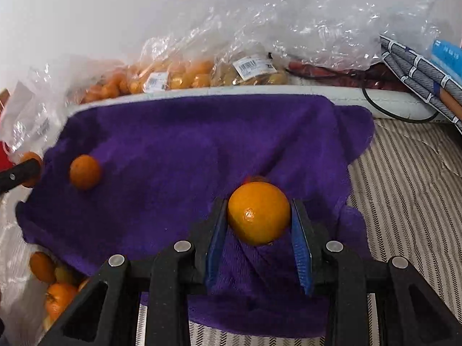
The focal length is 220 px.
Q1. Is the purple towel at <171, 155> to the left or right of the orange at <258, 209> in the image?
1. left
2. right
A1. 1

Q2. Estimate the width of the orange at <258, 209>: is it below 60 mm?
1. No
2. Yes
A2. 2

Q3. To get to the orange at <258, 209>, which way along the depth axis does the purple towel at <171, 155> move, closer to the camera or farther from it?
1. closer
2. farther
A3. 1

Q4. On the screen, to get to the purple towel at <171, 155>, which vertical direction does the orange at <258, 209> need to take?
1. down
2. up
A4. 2

